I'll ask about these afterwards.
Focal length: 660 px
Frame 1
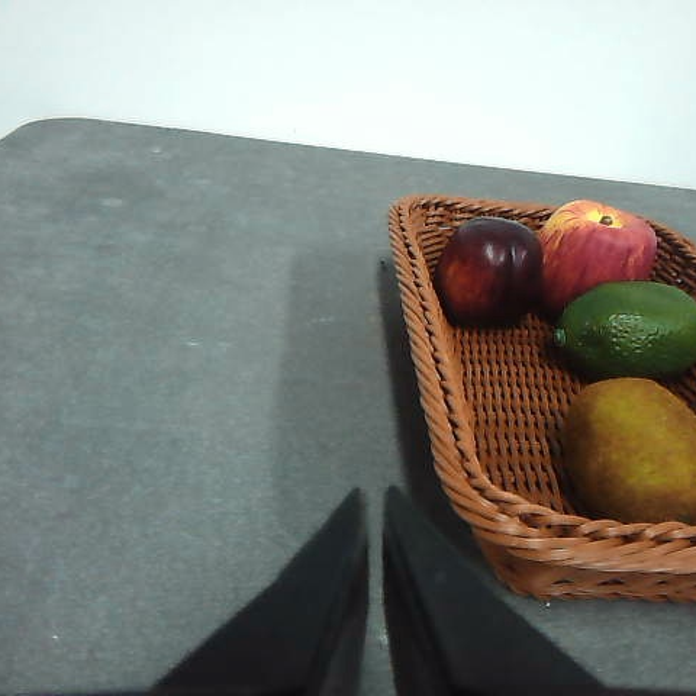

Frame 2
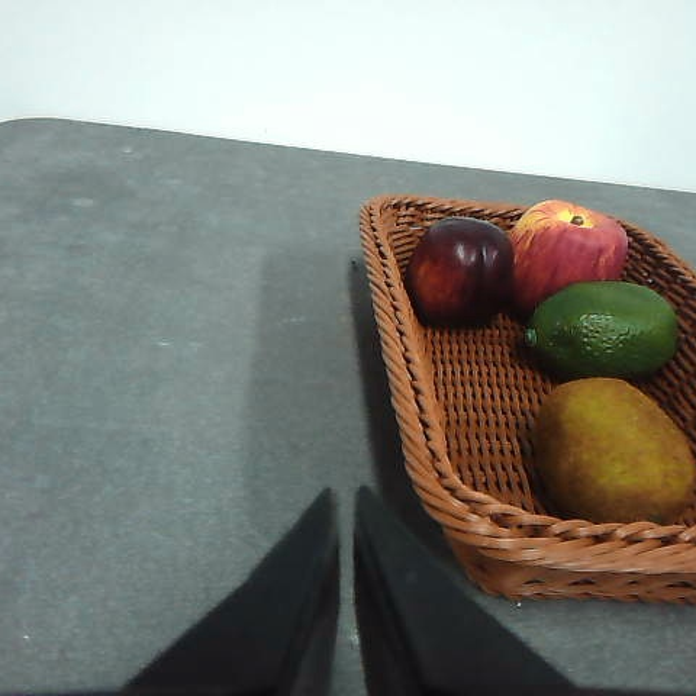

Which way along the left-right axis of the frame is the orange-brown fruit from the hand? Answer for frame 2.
right
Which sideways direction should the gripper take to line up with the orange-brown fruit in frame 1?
right
